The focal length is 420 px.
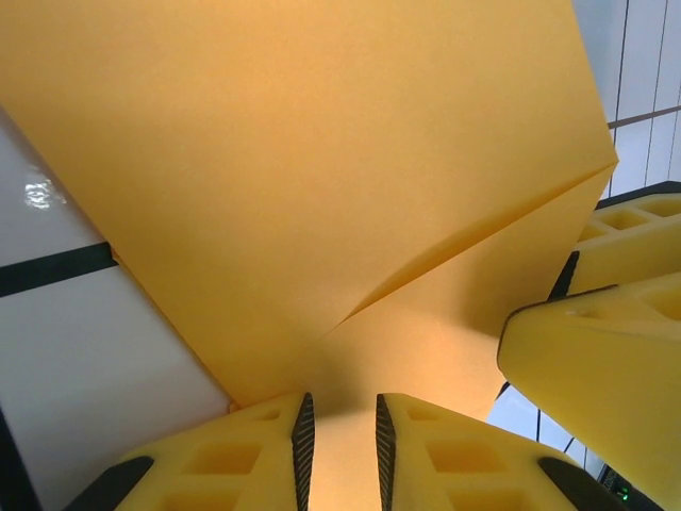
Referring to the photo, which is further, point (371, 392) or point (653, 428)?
point (371, 392)

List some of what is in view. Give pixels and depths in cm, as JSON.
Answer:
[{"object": "paper", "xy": [319, 160], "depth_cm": 7.2}]

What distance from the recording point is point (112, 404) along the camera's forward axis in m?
0.07

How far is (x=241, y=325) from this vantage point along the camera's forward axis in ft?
0.25

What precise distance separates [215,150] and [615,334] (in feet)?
0.23

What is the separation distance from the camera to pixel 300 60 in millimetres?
66

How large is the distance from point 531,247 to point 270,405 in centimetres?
6.6

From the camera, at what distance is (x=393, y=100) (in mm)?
74

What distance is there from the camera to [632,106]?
264mm

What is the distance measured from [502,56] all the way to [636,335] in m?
0.05

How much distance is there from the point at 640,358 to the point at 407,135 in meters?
0.05

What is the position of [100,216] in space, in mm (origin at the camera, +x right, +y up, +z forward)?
(-35, 6, 61)

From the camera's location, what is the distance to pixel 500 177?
0.09 meters

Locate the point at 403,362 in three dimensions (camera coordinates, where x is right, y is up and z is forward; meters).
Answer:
(0.015, -0.024, 0.097)

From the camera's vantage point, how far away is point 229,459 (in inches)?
2.80

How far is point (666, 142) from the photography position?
0.36m

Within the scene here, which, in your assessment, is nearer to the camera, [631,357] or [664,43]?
[631,357]

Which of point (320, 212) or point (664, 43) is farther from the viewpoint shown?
point (664, 43)
